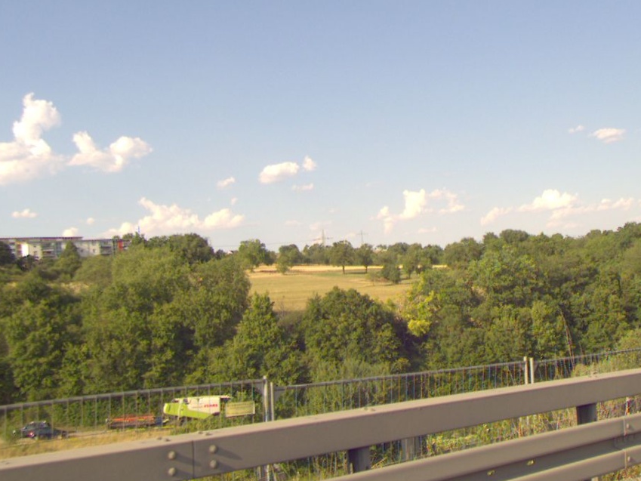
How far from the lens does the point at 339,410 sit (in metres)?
56.3

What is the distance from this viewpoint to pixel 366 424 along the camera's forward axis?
56943mm

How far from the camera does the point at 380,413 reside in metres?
56.6

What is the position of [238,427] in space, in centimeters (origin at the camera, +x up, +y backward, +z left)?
(-1372, -5678, 625)

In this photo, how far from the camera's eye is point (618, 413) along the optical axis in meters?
9.27

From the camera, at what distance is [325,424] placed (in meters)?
56.9

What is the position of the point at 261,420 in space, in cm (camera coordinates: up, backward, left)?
(-1318, -5671, 447)

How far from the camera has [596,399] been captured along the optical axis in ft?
213

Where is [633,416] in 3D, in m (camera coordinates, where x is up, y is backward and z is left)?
(-2.30, -9.90, -4.26)

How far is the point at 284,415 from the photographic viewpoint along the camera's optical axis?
2343 inches

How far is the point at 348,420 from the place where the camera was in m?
55.8

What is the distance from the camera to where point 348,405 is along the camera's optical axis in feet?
183
